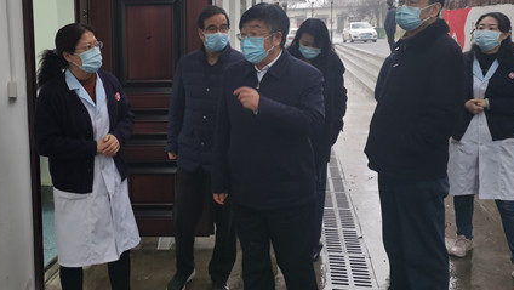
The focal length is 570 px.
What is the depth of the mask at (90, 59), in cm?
268.4
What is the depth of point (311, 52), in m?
3.663
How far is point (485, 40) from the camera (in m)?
3.441
